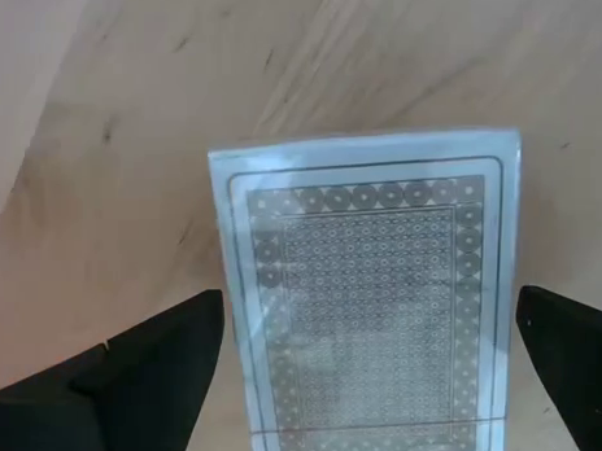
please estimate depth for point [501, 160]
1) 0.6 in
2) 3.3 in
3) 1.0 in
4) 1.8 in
2
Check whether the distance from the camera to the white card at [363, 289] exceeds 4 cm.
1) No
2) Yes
2
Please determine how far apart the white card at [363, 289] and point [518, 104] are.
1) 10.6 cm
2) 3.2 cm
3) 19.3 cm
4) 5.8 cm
4
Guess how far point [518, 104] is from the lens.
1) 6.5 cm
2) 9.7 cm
2
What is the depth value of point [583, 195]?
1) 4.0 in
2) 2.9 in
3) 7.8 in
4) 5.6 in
1
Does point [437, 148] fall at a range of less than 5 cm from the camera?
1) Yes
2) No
2
